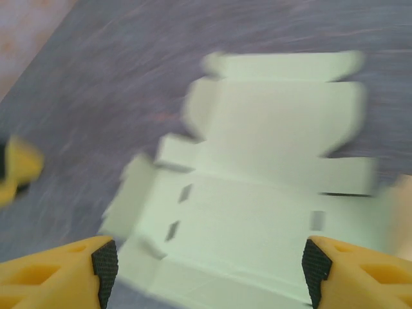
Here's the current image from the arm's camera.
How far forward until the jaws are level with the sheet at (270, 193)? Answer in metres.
0.156 m.
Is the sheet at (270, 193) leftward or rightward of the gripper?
Right.
